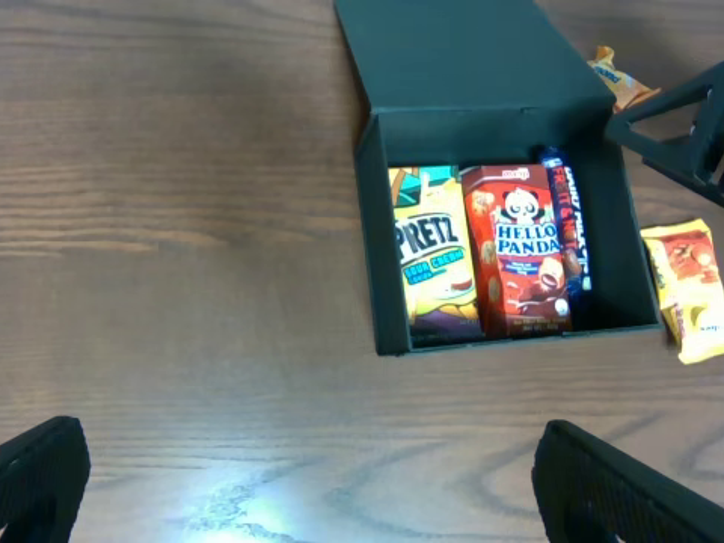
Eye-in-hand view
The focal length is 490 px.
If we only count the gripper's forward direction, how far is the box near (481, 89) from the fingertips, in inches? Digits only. 13.5
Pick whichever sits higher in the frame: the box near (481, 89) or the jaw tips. the box near (481, 89)
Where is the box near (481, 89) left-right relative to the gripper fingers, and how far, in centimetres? 13.9 right
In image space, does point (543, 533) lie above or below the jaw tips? below
